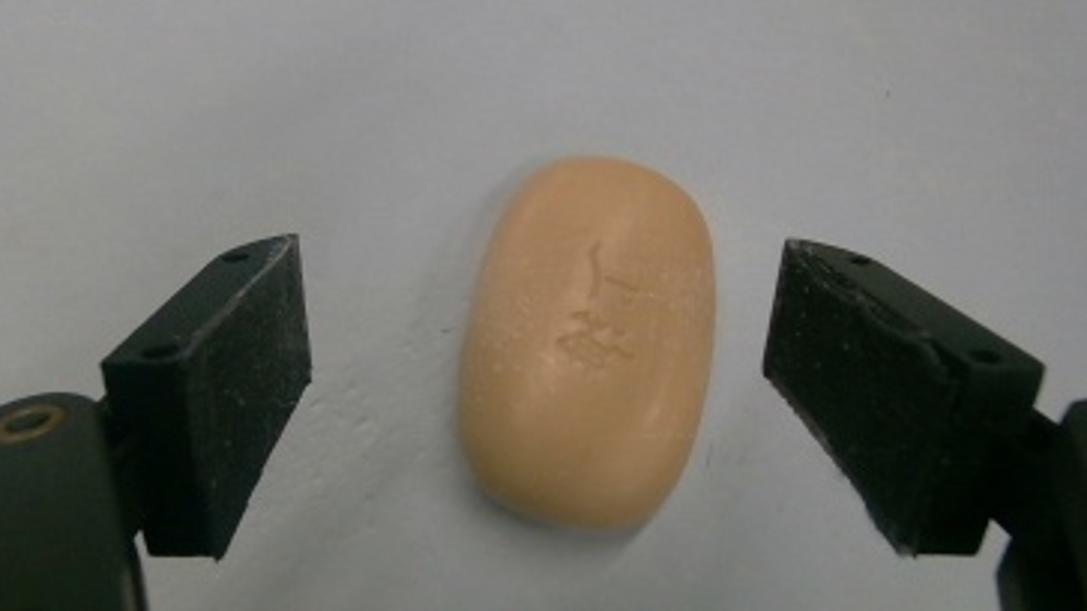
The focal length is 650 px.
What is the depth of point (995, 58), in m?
0.213
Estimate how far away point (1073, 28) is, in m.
0.220
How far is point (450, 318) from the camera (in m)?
0.170
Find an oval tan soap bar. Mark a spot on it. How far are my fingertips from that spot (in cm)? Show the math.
Where the fingertips would meet: pixel (526, 265), depth ≈ 10.8 cm
Oval tan soap bar: pixel (588, 351), depth ≈ 14.2 cm
Ahead = object depth - fingertip depth = 14.2 - 10.8 = 3.4 cm
Right of the fingertips ≈ 1.5 cm
Down from the fingertips ≈ 1.7 cm
Total distance = sqrt(ahead^2 + right^2 + down^2) = sqrt(3.4^2 + 1.5^2 + 1.7^2) = 4.1 cm
